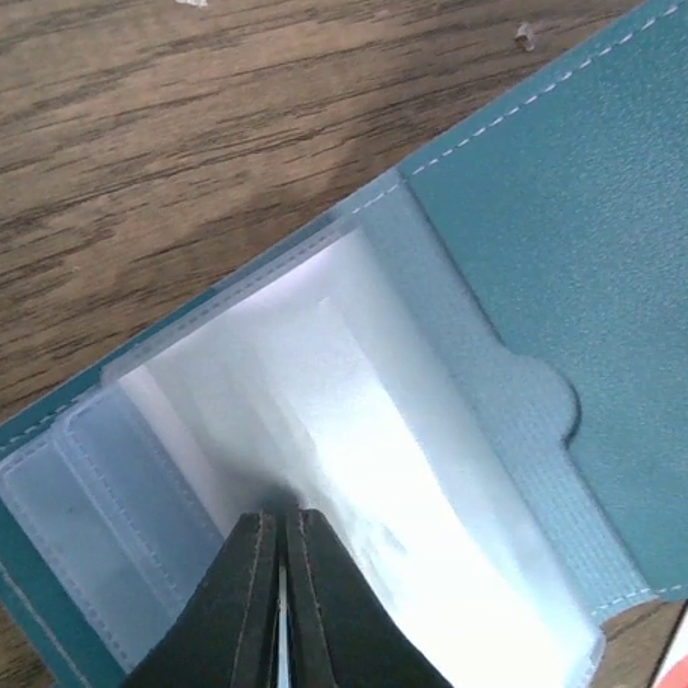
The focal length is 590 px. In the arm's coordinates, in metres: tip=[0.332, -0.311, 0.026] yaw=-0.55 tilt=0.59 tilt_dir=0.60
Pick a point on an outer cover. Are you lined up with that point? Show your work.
Outer cover: at (590, 204)
Going straight down, the gripper lands at: (260, 525)
Offset right in the picture ≈ 0.048 m
Offset up in the picture ≈ 0.055 m
Picture right, in the arm's axes = (cos(yaw), sin(yaw)) = (cos(-0.55), sin(-0.55)) = (0.853, -0.523)
Picture up, in the arm's axes = (-sin(yaw), cos(yaw)) = (0.523, 0.853)
Move = offset right × picture right + offset up × picture up = 0.048 × (0.853, -0.523) + 0.055 × (0.523, 0.853) = (0.070, 0.022) m
Goal = tip + move = (0.332, -0.311) + (0.070, 0.022) = (0.402, -0.289) m
Length of the move = √(0.070² + 0.022²) = 0.073 m
Lined up (within 0.02 m)? 0.073 ≥ 0.02, so no
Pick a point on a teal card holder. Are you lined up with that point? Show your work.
Teal card holder: at (563, 243)
Going straight down, the gripper lands at: (260, 525)
Offset right in the picture ≈ 0.047 m
Offset up in the picture ≈ 0.050 m
Picture right, in the arm's axes = (cos(yaw), sin(yaw)) = (cos(-0.55), sin(-0.55)) = (0.853, -0.523)
Picture up, in the arm's axes = (-sin(yaw), cos(yaw)) = (0.523, 0.853)
Move = offset right × picture right + offset up × picture up = 0.047 × (0.853, -0.523) + 0.050 × (0.523, 0.853) = (0.066, 0.018) m
Goal = tip + move = (0.332, -0.311) + (0.066, 0.018) = (0.398, -0.293) m
Length of the move = √(0.066² + 0.018²) = 0.068 m
Lined up (within 0.02 m)? 0.068 ≥ 0.02, so no
